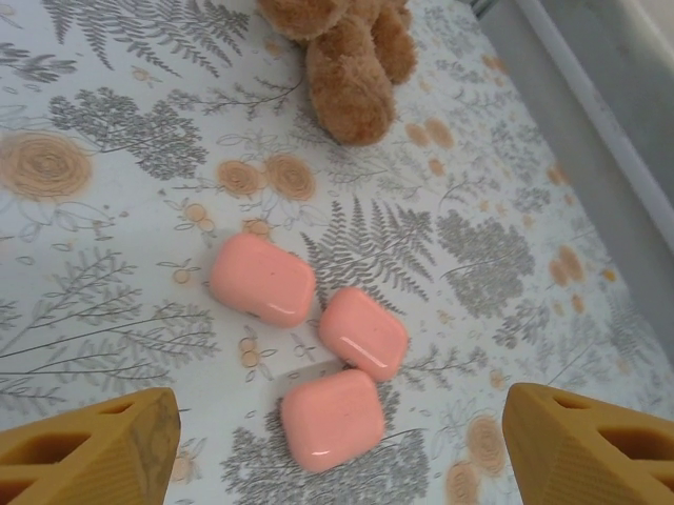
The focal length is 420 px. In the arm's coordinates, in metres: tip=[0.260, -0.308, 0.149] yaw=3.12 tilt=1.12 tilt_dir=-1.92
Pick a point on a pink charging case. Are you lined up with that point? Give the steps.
Pink charging case: pixel (258, 279)
Going straight down, the gripper lands at: (180, 464)
Offset right in the image ≈ 0.018 m
Offset up in the image ≈ 0.090 m
Image right, in the arm's axes = (cos(yaw), sin(yaw)) = (cos(3.12), sin(3.12)) = (-1.000, 0.022)
Image up, in the arm's axes = (-sin(yaw), cos(yaw)) = (-0.022, -1.000)
Move = offset right × image right + offset up × image up = 0.018 × (-1.000, 0.022) + 0.090 × (-0.022, -1.000) = (-0.020, -0.090) m
New position = tip + move = (0.260, -0.308) + (-0.020, -0.090) = (0.240, -0.398) m
Distance to move = √((-0.020)² + (-0.090)²) = 0.092 m
Lined up (within 0.02 m)? 0.092 ≥ 0.02, so no
